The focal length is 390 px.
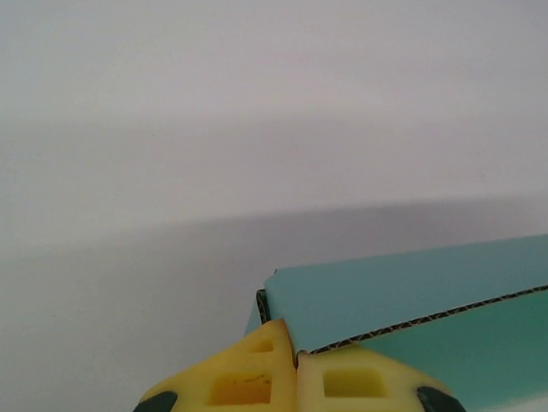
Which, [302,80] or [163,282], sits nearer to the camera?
[163,282]

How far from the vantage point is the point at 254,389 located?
2.84 inches

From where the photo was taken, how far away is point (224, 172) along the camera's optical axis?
0.788 feet

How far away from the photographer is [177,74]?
27.4 centimetres

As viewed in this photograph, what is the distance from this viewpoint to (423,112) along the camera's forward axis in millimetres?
306

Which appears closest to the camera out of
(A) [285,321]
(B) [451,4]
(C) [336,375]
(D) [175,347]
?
(C) [336,375]

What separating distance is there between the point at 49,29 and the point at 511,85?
15.24 inches

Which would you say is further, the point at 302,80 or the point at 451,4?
the point at 451,4

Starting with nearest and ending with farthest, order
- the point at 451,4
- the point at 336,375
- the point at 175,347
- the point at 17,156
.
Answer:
1. the point at 336,375
2. the point at 175,347
3. the point at 17,156
4. the point at 451,4

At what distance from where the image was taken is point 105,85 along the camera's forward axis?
256 millimetres

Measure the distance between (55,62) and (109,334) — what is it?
0.186 m

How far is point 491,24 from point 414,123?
0.205m

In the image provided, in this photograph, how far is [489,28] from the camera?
39.4 cm

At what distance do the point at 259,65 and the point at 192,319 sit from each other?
19.7 cm

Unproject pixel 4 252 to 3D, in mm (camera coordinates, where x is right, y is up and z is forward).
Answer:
(-133, -23, 191)

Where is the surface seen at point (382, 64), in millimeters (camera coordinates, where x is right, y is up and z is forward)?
(94, 122, 327)

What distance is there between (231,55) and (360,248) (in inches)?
6.94

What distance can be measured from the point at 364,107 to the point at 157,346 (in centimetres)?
22.1

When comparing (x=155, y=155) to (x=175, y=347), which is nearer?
(x=175, y=347)

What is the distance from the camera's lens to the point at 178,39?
0.293 m

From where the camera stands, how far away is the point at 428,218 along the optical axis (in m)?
0.253

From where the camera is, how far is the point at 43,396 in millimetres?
165

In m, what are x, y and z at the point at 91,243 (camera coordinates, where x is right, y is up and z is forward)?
(-0.095, -0.020, 0.202)
